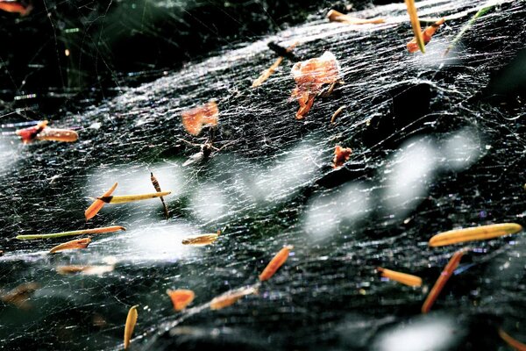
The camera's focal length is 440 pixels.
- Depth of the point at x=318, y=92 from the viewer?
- Roughly 3.1 in.
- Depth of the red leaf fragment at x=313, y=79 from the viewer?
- Roughly 3.3 in.
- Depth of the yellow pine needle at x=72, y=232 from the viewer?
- Roughly 2.7 in.
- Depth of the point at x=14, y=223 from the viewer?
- Roughly 3.0 in.
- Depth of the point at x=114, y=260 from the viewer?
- Roughly 2.6 in.
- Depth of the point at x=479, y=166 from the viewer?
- Roughly 2.3 in.
